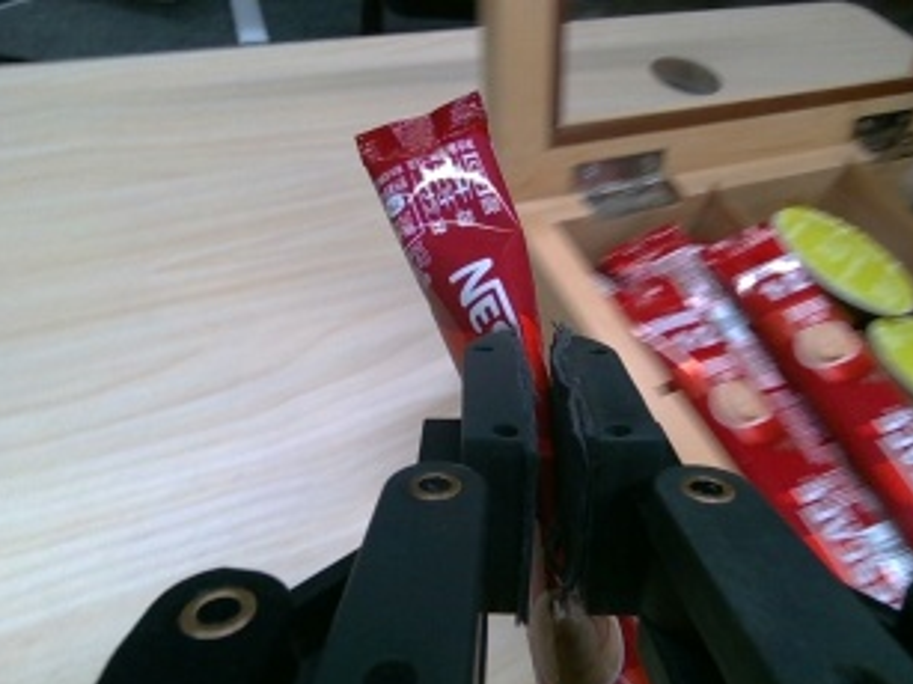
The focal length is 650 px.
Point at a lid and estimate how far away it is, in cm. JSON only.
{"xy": [721, 84], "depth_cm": 44.1}
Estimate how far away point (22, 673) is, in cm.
17.5
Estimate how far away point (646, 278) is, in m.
0.204
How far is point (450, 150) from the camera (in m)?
0.111
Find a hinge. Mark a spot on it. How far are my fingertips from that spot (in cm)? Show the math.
Where the fingertips would meet: pixel (536, 399), depth ≈ 11.4 cm
Hinge: pixel (623, 185), depth ≈ 22.4 cm
Ahead = object depth − fingertip depth = 22.4 − 11.4 = 11.0 cm
Right of the fingertips ≈ 3.9 cm
Down from the fingertips ≈ -6.7 cm
Straight-line distance = √(ahead² + right² + down²) = √(11.0² + 3.9² + (-6.7)²) = 13.5 cm
